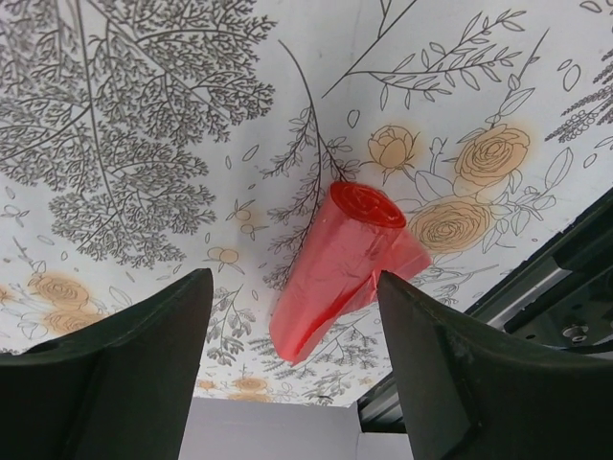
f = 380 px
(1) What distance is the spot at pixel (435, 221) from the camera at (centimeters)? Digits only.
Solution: 17.0
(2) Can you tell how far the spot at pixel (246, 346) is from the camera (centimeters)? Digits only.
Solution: 26.1
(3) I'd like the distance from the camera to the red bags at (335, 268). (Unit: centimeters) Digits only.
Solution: 15.5
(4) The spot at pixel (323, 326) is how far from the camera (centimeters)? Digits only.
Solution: 18.5
